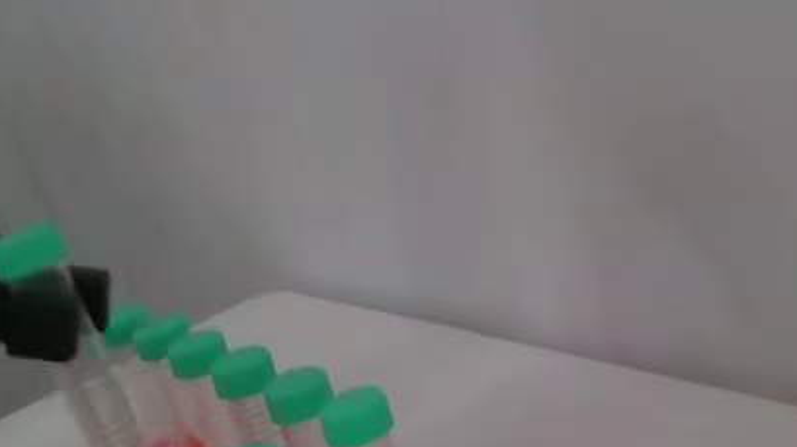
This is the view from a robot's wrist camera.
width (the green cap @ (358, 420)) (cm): 2
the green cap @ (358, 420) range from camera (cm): 35
